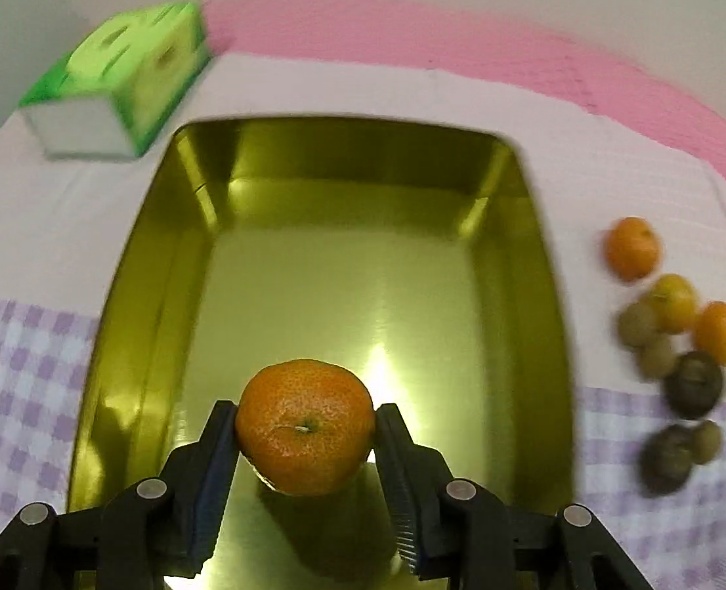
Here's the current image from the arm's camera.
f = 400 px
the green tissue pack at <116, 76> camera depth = 18.4 cm
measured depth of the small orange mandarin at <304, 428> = 9.9 cm
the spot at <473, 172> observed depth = 21.0 cm
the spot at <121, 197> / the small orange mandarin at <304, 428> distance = 19.9 cm
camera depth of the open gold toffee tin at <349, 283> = 19.7 cm
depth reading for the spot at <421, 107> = 26.7 cm
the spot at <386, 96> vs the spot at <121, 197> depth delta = 5.8 cm
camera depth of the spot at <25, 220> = 20.1 cm
